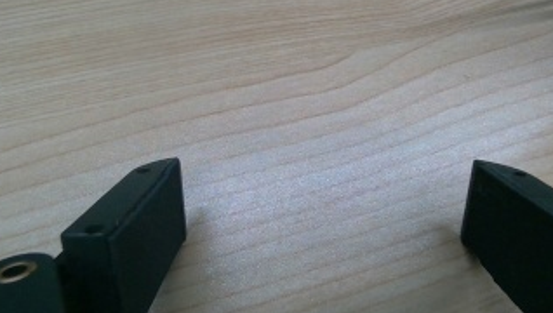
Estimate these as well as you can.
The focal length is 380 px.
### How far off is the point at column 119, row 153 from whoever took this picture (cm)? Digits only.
11.7

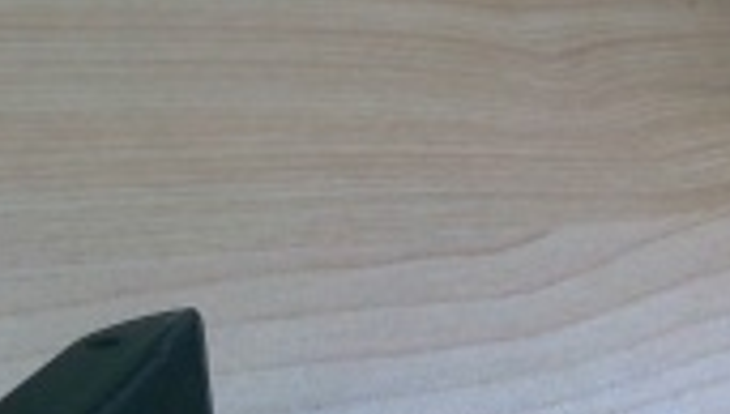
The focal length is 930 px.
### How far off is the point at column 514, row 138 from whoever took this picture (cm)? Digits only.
18.9

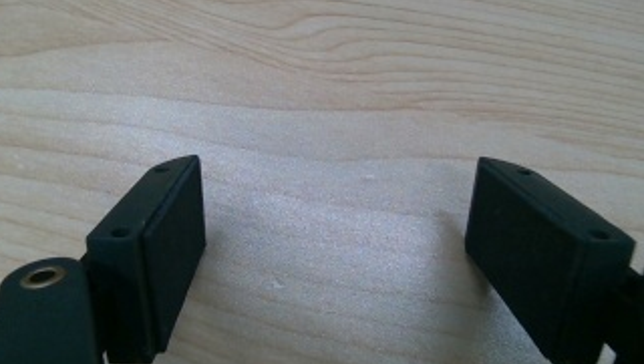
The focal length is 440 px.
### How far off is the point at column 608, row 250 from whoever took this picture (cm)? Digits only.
6.4

